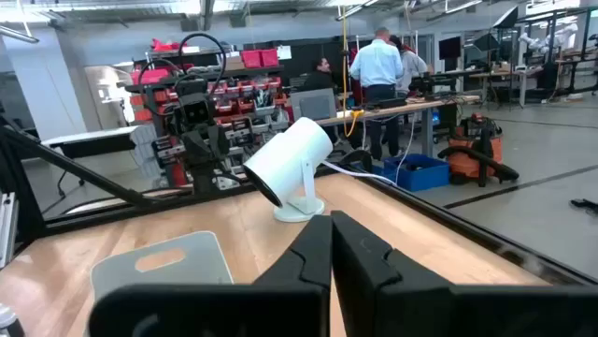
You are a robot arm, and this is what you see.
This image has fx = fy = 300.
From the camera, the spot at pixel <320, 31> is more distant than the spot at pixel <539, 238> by 9.8 feet.
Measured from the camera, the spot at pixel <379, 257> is 0.2 feet away.
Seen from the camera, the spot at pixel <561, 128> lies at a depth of 12.7 feet.
